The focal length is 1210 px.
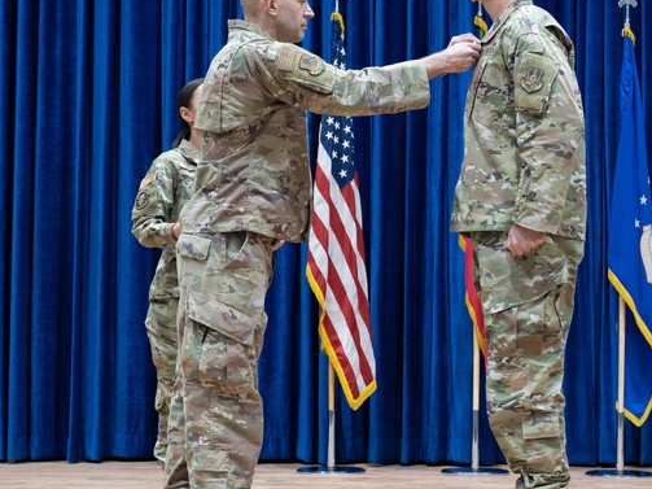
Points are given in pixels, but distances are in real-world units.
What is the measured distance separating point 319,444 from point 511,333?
123 inches

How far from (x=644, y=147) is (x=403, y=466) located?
1924 mm

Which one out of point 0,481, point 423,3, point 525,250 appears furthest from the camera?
point 423,3

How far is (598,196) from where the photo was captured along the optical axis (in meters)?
6.05

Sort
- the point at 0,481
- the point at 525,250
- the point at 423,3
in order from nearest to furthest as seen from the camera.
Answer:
the point at 525,250 < the point at 0,481 < the point at 423,3

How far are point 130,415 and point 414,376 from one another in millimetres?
1432

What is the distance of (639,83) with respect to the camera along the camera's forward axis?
6.02 meters

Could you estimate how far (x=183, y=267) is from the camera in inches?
118

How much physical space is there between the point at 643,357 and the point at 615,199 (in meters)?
0.75

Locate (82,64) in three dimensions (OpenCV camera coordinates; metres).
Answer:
(-1.25, -0.93, 6.24)

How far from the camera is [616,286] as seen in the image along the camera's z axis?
5510mm

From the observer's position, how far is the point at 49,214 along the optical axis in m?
6.18

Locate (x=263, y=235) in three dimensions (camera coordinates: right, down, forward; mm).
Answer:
(-150, -22, 2915)

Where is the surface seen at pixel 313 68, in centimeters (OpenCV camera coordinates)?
(-3, -42, 286)

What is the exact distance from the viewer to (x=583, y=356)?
590cm

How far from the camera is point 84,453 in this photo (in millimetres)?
6066

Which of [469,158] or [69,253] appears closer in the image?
[469,158]

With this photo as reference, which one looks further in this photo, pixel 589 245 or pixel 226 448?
pixel 589 245

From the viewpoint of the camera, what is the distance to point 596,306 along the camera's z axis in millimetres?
5959

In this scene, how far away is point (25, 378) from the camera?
613 cm

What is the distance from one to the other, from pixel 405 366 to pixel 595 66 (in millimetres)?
1789

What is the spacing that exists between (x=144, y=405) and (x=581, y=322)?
2217 mm

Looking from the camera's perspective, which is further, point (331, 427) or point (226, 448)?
point (331, 427)
